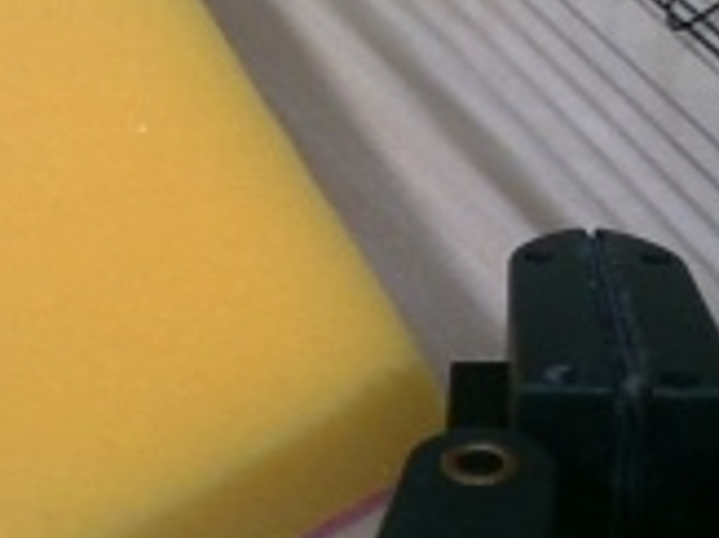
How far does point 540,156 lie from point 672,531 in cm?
7.0

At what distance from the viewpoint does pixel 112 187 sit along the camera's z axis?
0.108 metres

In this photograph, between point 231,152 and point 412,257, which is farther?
point 412,257

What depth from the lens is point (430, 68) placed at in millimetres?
143

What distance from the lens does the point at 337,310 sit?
0.097 metres

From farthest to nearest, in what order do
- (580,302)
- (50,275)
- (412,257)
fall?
(412,257), (50,275), (580,302)

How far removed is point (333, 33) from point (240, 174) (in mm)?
52

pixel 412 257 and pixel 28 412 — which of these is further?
pixel 412 257

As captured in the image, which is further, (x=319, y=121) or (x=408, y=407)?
(x=319, y=121)

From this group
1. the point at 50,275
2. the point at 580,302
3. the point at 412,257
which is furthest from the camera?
the point at 412,257

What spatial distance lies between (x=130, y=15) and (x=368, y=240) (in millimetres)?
42

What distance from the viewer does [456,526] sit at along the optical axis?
0.063 meters

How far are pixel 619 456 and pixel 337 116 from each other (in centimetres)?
8.2

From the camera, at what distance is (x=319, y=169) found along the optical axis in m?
0.140

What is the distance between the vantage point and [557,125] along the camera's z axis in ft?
0.443

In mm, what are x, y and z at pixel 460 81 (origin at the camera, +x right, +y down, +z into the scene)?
(15, -28, 141)

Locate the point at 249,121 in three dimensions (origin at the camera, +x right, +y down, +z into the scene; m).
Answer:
(-0.012, -0.017, 0.109)

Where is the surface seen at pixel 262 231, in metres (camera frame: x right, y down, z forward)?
(-0.010, -0.004, 0.102)

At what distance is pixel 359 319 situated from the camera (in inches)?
3.81

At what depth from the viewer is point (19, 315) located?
4.08 inches

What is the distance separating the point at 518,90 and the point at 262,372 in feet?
0.214

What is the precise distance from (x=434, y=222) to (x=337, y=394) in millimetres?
44

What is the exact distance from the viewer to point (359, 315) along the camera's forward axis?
9.7 cm
